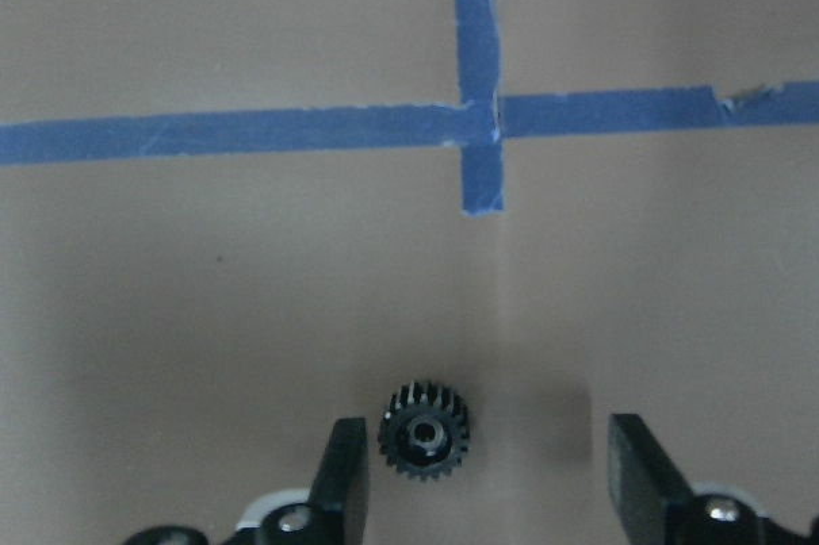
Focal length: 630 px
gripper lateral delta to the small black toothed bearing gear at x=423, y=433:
0.016m to the left
